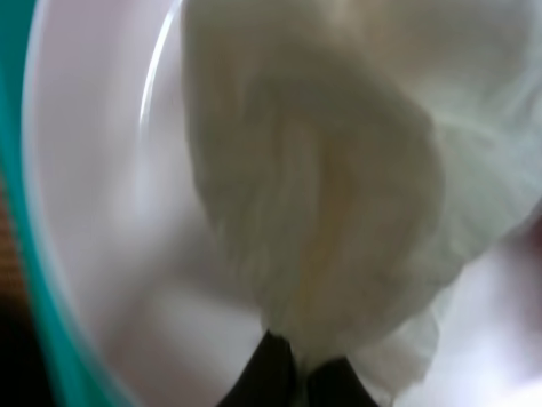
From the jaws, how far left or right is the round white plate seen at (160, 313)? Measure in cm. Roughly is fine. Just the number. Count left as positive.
+3
